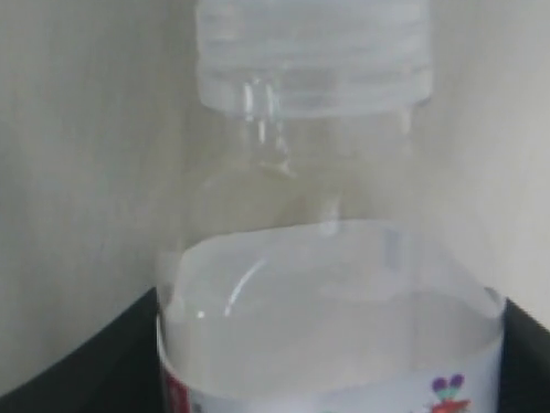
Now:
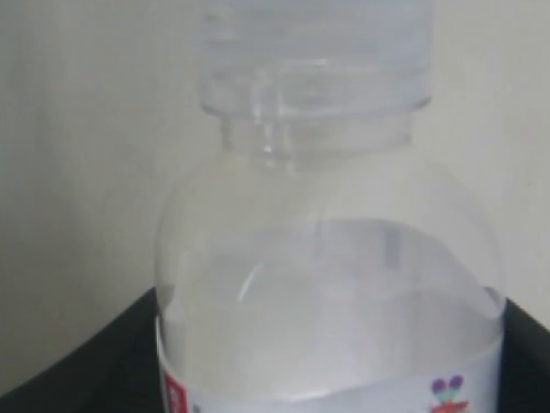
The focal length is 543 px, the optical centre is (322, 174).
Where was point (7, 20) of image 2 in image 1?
[156, 74]
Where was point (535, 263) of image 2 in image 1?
out of view
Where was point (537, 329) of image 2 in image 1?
on the gripper
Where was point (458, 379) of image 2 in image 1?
moved
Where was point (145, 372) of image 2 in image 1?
on the gripper
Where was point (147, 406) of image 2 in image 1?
on the gripper
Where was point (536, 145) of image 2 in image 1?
out of view
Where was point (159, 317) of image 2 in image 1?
on the gripper
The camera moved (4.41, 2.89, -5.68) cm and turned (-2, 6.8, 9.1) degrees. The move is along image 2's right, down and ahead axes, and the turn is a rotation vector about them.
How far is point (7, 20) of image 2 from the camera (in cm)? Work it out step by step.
Match in image 1: (156, 74)
Lens distortion: small
With the camera's turn undone = (156, 74) rotated by (2, -6.8, -9.1) degrees = (65, 84)
Disparity in y = 84 - 20 = 64 px
Pixels from centre = 84 - 174 = -90 px
Depth = (focal length · move down - pixels from centre · move ahead) / disparity = (543 · 2.89 - (-90) · (-5.68)) / 64 = (1569.27 - 511.2) / 64 = 1058.07 / 64 = 16.5 cm
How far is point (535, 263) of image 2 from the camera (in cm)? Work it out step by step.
Match in image 1: out of view, so can't triangulate
Depth ≈ 30.7 cm
